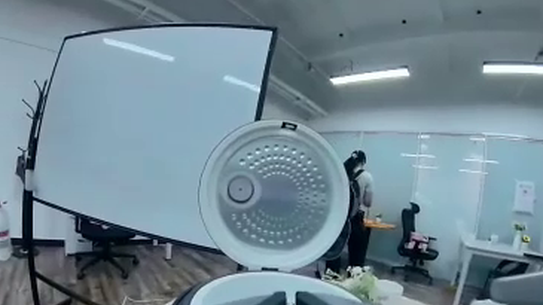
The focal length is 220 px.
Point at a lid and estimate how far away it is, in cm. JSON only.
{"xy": [274, 195], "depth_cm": 39.3}
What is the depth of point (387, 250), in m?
3.591
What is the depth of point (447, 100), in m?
3.252
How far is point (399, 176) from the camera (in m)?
3.657
